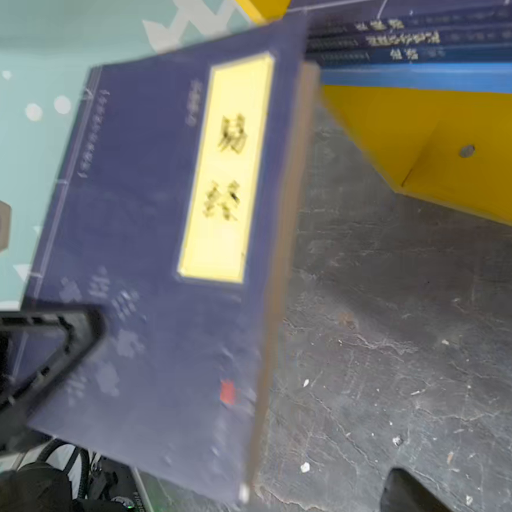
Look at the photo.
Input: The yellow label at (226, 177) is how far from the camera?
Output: ~17.0 cm
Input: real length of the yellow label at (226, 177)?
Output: ~9.5 cm
